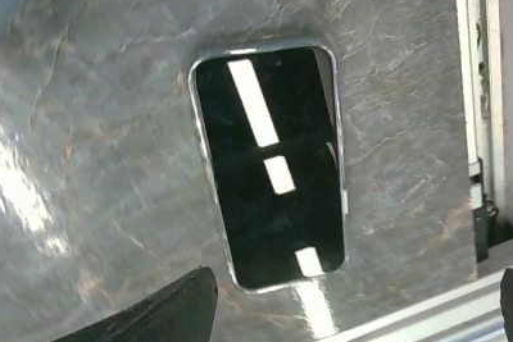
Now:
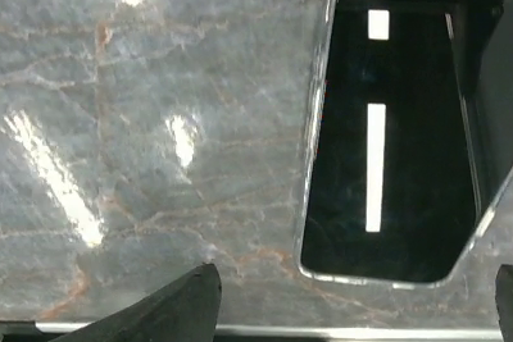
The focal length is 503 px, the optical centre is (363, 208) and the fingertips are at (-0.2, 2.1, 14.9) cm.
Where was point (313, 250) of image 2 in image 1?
[242, 268]
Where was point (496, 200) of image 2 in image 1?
[343, 182]
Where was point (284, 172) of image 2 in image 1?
[203, 214]
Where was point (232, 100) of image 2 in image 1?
[154, 171]
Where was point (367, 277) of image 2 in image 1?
[290, 280]
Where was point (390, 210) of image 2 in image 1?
[280, 213]
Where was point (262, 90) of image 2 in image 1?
[171, 157]
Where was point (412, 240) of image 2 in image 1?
[306, 235]
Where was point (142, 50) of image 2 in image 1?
[92, 155]
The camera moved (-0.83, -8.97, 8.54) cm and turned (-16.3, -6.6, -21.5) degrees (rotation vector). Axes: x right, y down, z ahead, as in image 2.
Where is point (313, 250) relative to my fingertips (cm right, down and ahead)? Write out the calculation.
Same point in image 1: (242, 268)
Lens distortion: small
With the camera's turn undone = (242, 268) rotated by (16.3, 6.6, 21.5) degrees = (313, 89)
Parallax in y = 89 - 250 = -161 px
Pixels from centre = 89 - 208 = -119 px
Depth = (focal length × move down - pixels from centre × move ahead) / parallax = (503 × (-8.97) - (-119) × 8.54) / (-161) = (-4511.91 - (-1016.26)) / (-161) = -3495.65 / (-161) = 21.7 cm
Right of the camera = (x - centre x) × depth / focal length = (313 - 363) × 21.7 / 503 = -2.2 cm
Down from the camera = (y - centre y) × depth / focal length = (250 - 208) × 21.7 / 503 = 1.8 cm
Offset = (right, down, depth) - fingertips = (-2.2, 1.8, 21.7) - (-0.2, 2.1, 14.9) = (-2.0, -0.3, 6.8) cm
Would closing now pinch that exact spot? no
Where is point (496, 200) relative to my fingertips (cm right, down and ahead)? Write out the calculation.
Same point in image 1: (343, 182)
Lens distortion: small
With the camera's turn undone = (343, 182) rotated by (16.3, 6.6, 21.5) degrees = (440, 40)
Parallax in y = 40 - 200 = -160 px
Pixels from centre = 40 - 208 = -168 px
Depth = (focal length × move down - pixels from centre × move ahead) / parallax = (503 × (-8.97) - (-168) × 8.54) / (-160) = (-4511.91 - (-1434.72)) / (-160) = -3077.19 / (-160) = 19.2 cm
Right of the camera = (x - centre x) × depth / focal length = (496 - 363) × 19.2 / 503 = 5.1 cm
Down from the camera = (y - centre y) × depth / focal length = (200 - 208) × 19.2 / 503 = -0.3 cm
Offset = (right, down, depth) - fingertips = (5.1, -0.3, 19.2) - (-0.2, 2.1, 14.9) = (5.3, -2.4, 4.3) cm
Would closing now pinch that exact spot? no
